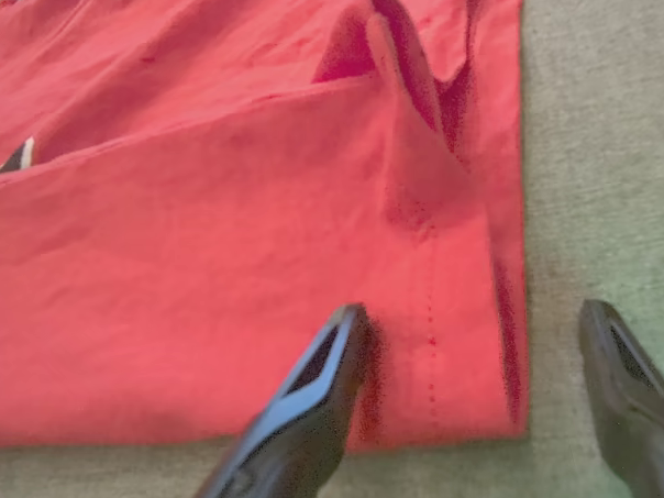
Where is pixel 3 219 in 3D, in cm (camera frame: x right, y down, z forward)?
(-9.0, -0.8, 17.6)

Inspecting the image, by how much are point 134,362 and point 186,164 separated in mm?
49

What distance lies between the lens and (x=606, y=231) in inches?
3.90

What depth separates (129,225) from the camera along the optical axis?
0.153 meters

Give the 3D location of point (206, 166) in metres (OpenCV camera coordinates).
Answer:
(-0.030, -0.020, 0.145)

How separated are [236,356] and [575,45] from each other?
0.360 ft

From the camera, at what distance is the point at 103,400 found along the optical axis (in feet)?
0.423

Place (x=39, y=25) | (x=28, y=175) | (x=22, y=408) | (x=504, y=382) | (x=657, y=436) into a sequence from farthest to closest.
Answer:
(x=39, y=25)
(x=28, y=175)
(x=22, y=408)
(x=504, y=382)
(x=657, y=436)

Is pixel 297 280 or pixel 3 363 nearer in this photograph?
pixel 297 280

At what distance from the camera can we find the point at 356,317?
10.2 cm

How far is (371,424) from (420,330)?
0.78 inches

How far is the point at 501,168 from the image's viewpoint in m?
0.116

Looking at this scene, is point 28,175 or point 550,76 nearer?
point 550,76

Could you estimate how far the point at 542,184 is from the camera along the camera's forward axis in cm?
11.2

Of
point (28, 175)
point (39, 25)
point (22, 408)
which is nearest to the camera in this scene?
point (22, 408)

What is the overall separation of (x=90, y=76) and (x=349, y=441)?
0.624 feet

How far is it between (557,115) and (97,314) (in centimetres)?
11.9

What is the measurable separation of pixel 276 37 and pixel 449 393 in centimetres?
13.2

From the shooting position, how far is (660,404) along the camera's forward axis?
2.69 inches

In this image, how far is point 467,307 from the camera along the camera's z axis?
10.0 centimetres

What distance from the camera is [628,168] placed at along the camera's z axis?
103 millimetres

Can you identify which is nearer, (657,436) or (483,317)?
(657,436)

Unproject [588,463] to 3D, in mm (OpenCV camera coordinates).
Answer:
(42, 36, 82)
